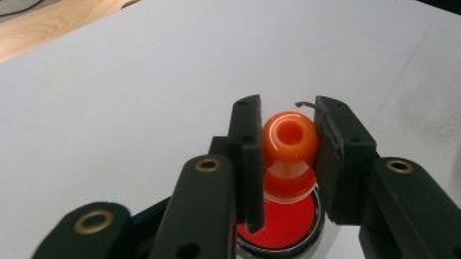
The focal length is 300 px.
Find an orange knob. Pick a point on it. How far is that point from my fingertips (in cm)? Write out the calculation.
Where the fingertips would meet: at (280, 137), depth: about 10.8 cm
Orange knob: at (289, 138), depth: about 10.4 cm
Ahead = object depth - fingertip depth = 10.4 - 10.8 = -0.4 cm
Right of the fingertips: about 0.3 cm
Down from the fingertips: about 0.1 cm
Total distance = sqrt(ahead^2 + right^2 + down^2) = sqrt((-0.4)^2 + 0.3^2 + 0.1^2) = 0.5 cm
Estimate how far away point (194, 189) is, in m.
0.07
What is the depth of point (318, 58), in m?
0.31
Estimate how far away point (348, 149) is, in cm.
7.8
